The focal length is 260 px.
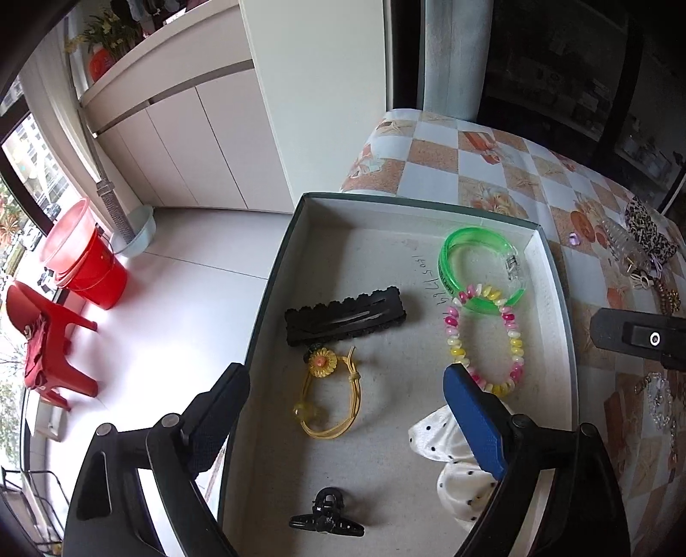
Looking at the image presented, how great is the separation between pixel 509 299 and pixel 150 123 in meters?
1.124

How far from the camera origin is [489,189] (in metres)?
0.248

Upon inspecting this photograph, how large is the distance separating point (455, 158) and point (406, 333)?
0.244 m

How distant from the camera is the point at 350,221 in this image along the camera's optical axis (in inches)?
8.54

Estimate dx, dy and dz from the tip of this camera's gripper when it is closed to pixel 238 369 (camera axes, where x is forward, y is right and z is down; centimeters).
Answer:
(-3.7, -4.2, -0.5)

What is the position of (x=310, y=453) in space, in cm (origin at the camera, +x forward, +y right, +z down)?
(13.7, -2.1, 9.6)

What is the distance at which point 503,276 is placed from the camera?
0.189 metres

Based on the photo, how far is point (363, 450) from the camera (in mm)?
137

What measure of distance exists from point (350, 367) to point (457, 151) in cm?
30.3

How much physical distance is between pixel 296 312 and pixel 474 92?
0.438 meters

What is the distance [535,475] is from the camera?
4.3cm

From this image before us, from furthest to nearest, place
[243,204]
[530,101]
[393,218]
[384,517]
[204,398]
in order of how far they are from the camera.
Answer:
[243,204] → [530,101] → [393,218] → [384,517] → [204,398]

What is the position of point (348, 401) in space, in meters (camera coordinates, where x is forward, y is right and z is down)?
(0.151, 0.001, 0.066)

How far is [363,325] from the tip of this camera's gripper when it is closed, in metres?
0.041

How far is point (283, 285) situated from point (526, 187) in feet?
0.992

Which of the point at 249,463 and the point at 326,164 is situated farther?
the point at 326,164

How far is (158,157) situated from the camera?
2.513 ft

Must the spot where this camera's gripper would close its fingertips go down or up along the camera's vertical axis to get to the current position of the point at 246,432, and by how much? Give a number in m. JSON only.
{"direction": "down", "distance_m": 0.044}

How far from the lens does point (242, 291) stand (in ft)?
2.884

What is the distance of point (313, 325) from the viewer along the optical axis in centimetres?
17.1

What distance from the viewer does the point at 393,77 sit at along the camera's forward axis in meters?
0.332

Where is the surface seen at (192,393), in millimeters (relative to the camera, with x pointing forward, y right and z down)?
(714, -500, 330)

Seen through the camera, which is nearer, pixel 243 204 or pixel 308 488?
pixel 308 488

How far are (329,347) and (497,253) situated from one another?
16.0 centimetres

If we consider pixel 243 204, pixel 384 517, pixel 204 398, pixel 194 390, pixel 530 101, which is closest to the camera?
pixel 204 398

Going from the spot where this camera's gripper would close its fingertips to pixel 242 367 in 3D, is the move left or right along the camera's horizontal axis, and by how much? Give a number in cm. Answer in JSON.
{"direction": "left", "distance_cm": 4.1}

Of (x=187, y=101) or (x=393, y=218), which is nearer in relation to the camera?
(x=393, y=218)
